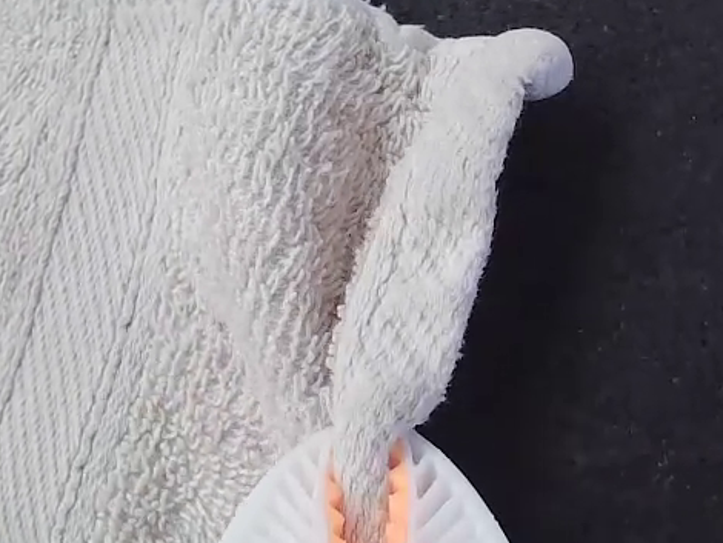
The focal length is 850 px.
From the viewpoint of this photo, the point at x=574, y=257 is 0.12 meters away.
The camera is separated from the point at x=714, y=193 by 0.12 meters.
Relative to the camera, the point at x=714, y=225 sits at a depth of 0.12 meters.
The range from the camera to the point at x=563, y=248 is 0.13 meters.
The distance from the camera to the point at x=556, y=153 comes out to 0.13 meters.
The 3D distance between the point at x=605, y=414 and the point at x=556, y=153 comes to 0.04 meters.
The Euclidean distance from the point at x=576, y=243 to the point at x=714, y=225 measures 0.02 meters.
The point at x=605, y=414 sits 0.12 meters from the camera.
